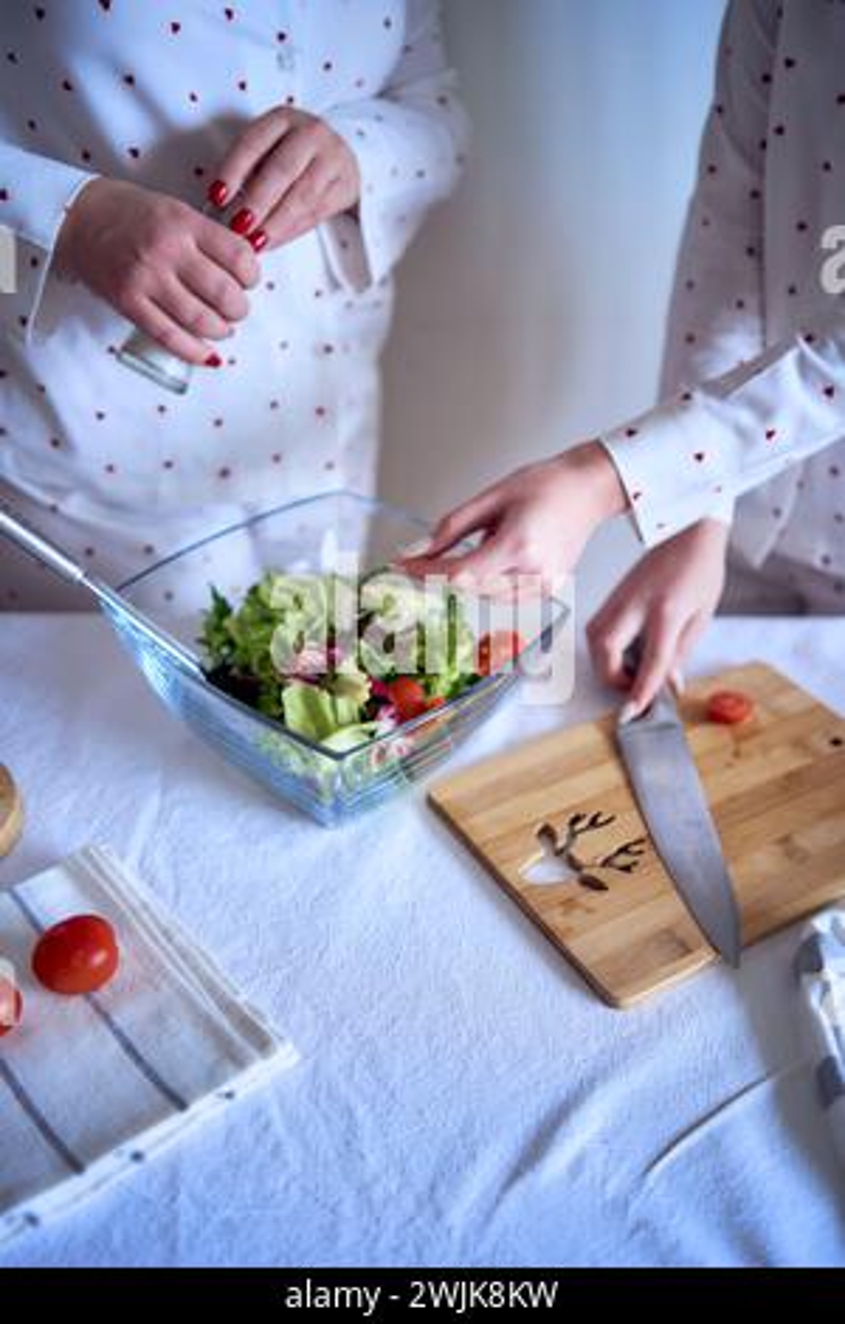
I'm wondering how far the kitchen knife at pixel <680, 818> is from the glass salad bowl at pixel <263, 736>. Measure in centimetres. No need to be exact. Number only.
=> 25
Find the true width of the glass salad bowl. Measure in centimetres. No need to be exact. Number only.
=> 24
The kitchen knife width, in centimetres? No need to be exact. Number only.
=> 4
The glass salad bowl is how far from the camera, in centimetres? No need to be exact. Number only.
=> 92
